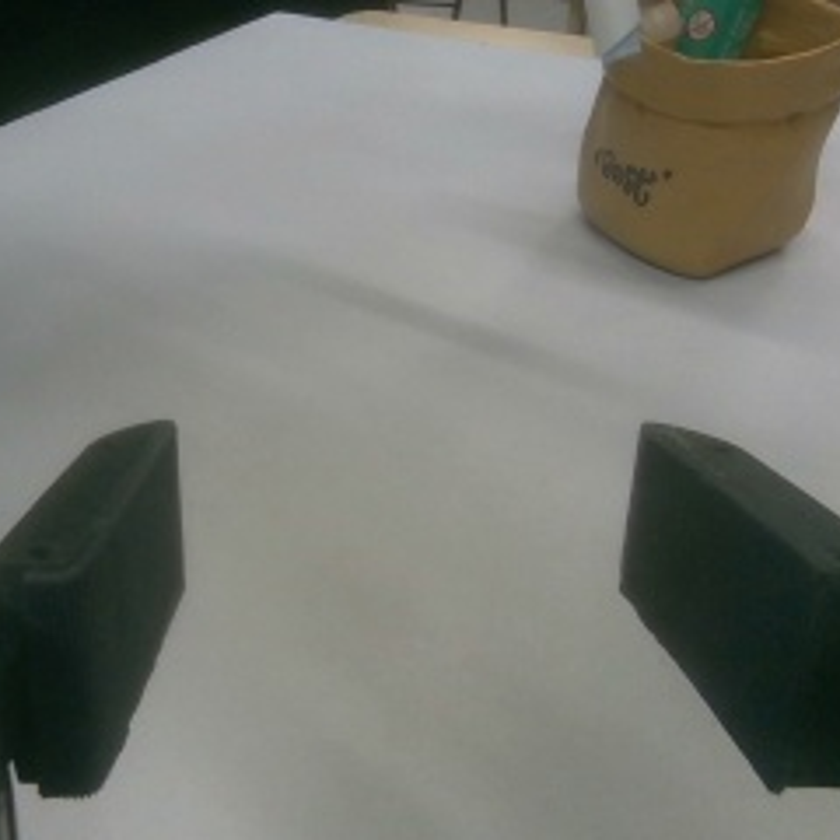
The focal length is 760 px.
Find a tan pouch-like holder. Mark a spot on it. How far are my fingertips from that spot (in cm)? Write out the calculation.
Where the fingertips would meet: at (394, 479), depth ≈ 11.2 cm
Tan pouch-like holder: at (705, 134), depth ≈ 24.3 cm
Ahead = object depth - fingertip depth = 24.3 - 11.2 = 13.1 cm
Right of the fingertips ≈ 11.1 cm
Down from the fingertips ≈ -10.1 cm
Straight-line distance = sqrt(ahead^2 + right^2 + down^2) = sqrt(13.1^2 + 11.1^2 + (-10.1)^2) = 19.9 cm
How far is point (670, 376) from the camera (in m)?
0.24
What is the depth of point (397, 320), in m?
0.28
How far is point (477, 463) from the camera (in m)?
0.22
